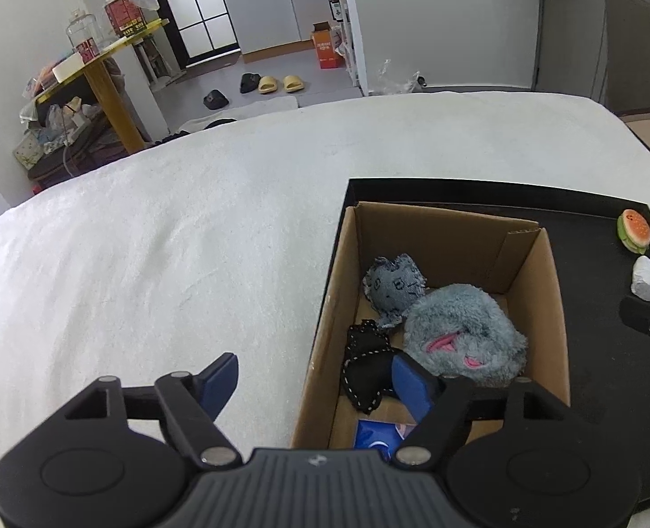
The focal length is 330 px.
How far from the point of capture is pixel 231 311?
321 mm

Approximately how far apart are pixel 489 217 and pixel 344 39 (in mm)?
1652

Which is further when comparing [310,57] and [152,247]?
[310,57]

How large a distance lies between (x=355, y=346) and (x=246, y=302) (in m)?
0.13

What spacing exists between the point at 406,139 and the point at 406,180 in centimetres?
15.0

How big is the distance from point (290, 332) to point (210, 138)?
436 mm

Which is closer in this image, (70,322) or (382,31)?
(70,322)

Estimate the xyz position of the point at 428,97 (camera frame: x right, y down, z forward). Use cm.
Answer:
(18.8, -30.3, 53.1)

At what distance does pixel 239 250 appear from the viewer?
373 mm

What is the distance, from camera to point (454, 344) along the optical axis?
0.673ft

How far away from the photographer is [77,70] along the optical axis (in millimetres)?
551

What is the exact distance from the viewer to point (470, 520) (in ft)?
0.13

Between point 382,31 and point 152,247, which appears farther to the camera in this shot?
point 382,31

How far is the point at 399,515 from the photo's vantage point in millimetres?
42

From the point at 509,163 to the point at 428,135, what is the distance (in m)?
0.13

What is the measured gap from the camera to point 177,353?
0.30 meters

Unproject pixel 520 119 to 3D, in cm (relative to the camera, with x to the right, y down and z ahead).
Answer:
(33.2, -24.9, 45.6)

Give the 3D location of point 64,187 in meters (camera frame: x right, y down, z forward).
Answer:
(-0.634, -0.199, 0.614)

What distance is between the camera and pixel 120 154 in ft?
3.57

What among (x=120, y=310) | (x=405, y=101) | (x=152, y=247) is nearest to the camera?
(x=120, y=310)

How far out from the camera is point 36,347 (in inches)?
13.26

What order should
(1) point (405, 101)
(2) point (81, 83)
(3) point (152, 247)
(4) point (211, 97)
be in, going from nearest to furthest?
(3) point (152, 247)
(1) point (405, 101)
(2) point (81, 83)
(4) point (211, 97)

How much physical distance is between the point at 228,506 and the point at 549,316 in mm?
207
